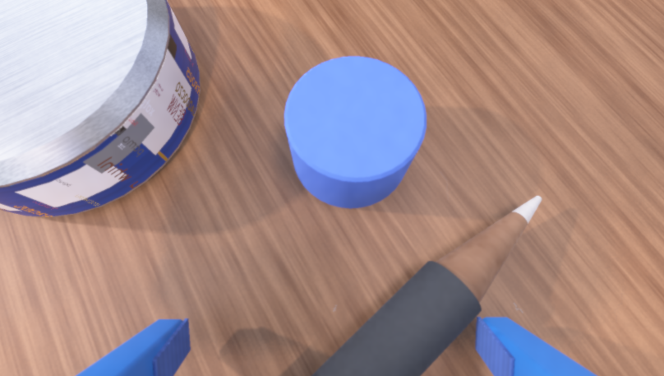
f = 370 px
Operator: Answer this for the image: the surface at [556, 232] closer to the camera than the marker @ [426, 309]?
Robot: No
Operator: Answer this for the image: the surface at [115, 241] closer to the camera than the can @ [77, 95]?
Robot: No
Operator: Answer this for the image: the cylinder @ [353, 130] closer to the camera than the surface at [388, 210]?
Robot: Yes
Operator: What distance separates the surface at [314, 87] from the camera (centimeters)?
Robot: Approximately 10.0 cm
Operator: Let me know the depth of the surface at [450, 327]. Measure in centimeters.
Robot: Approximately 9.0 cm
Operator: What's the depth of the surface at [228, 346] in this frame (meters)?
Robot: Approximately 0.103 m
